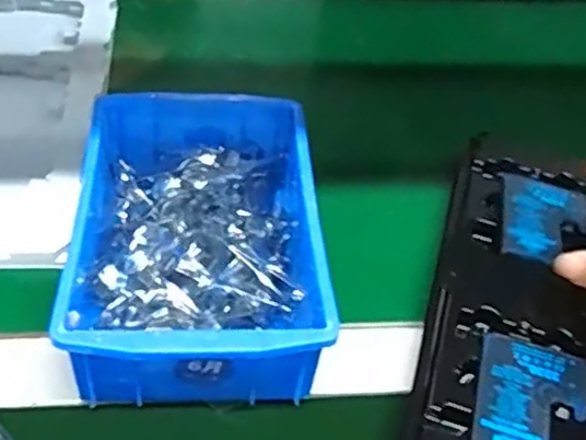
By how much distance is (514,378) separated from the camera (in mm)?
375

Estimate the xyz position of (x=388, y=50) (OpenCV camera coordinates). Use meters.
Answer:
(0.085, -0.150, 0.646)

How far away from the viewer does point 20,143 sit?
487 millimetres

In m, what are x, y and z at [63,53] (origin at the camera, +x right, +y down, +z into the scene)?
(-0.185, -0.135, 0.576)

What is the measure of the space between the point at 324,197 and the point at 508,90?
0.24m

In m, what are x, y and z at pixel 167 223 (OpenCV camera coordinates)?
(-0.072, 0.002, 0.411)

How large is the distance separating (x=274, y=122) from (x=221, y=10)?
0.24m

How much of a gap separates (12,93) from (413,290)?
0.33 metres

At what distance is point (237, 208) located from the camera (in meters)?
0.43

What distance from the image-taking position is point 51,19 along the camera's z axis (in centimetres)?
62.7

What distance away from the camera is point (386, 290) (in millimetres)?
454

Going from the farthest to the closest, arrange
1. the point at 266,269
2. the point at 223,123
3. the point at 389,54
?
the point at 389,54 → the point at 223,123 → the point at 266,269

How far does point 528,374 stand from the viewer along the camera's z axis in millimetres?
378

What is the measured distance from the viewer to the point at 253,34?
643mm

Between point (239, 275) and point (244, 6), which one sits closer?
point (239, 275)

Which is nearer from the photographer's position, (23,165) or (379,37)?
(23,165)

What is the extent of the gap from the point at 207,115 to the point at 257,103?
1.32 inches

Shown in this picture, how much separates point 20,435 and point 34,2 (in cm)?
42.9

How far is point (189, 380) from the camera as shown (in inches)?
14.05

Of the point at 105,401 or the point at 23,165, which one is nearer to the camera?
the point at 105,401

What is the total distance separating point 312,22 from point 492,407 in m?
0.41

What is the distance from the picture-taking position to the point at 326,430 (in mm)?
371

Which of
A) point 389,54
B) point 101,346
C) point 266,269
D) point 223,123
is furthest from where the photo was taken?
point 389,54
